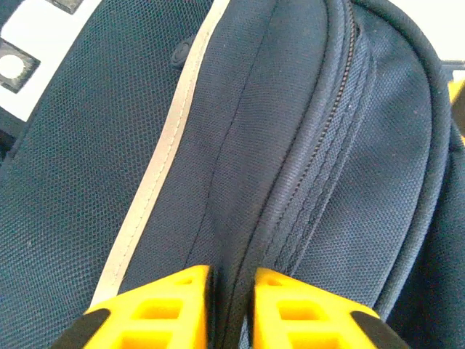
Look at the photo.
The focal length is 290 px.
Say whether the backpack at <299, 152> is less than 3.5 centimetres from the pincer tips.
No
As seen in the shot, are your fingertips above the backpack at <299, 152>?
No
